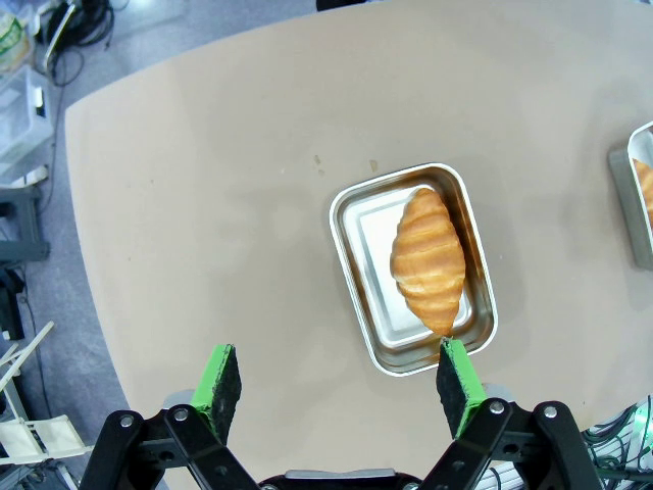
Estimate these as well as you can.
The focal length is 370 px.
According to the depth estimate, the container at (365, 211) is 368 mm from the camera.
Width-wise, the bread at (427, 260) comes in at 70 mm.
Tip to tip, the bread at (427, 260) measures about 135 mm.
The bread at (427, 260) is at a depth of 330 mm.
